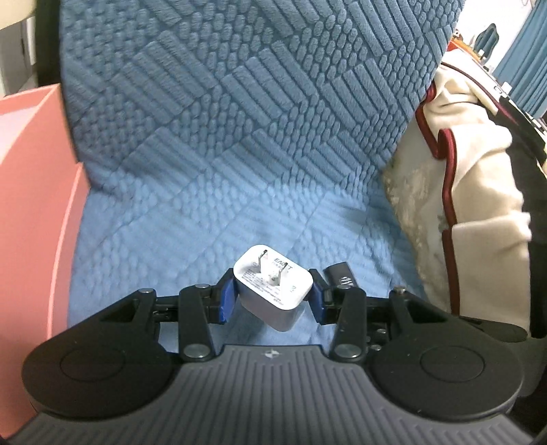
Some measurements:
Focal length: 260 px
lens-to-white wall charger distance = 5 inches.
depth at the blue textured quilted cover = 9 inches.
